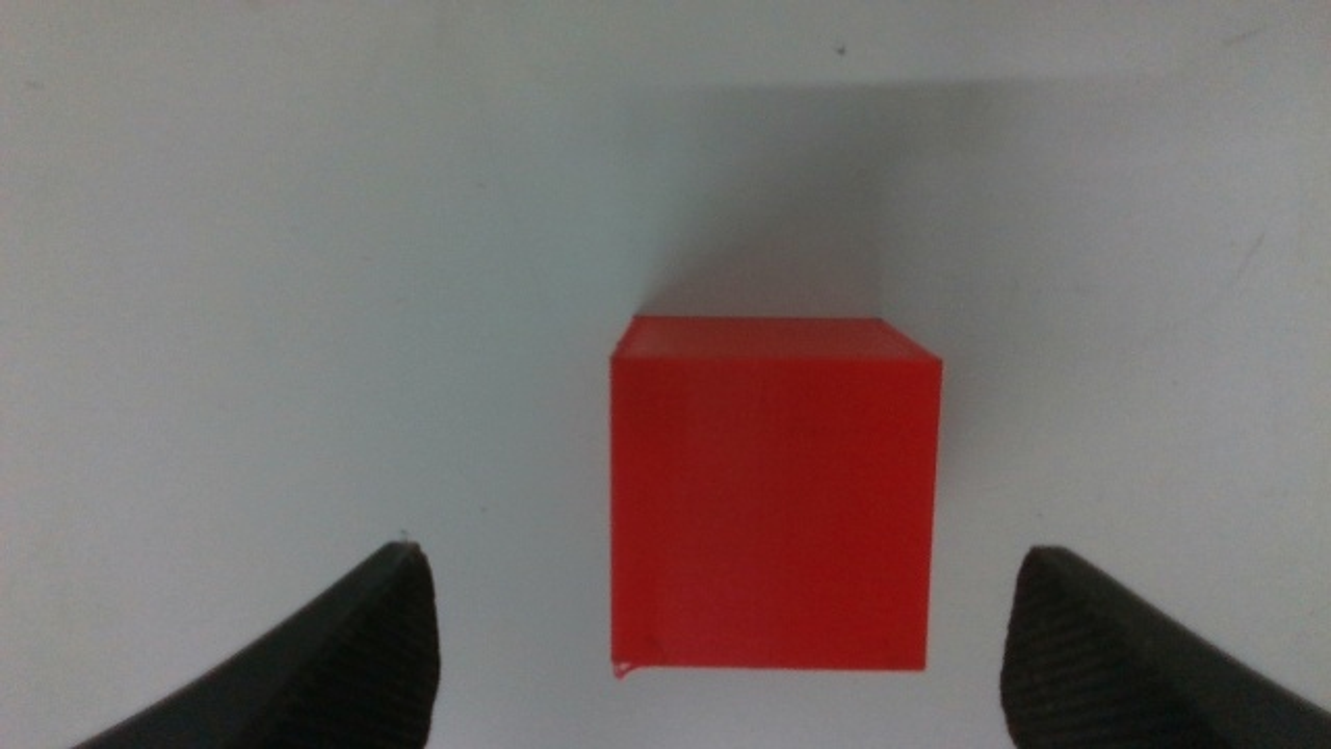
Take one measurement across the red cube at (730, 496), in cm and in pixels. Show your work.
True size ≈ 5.0 cm
Endpoints: (612, 496), (934, 496)
Apparent size = 934 - 612 = 322 px
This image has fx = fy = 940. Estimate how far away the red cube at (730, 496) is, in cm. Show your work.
Distance from the camera = focal length * true size / apparent size = 940 * 5.0 / 322 = 14.6 cm
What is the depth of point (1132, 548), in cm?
19.8
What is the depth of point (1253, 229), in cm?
18.5
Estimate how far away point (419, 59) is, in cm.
18.2
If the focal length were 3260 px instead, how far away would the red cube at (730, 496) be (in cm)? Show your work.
Distance from the camera = focal length * true size / apparent size = 3260 * 5.0 / 322 = 50.6 cm
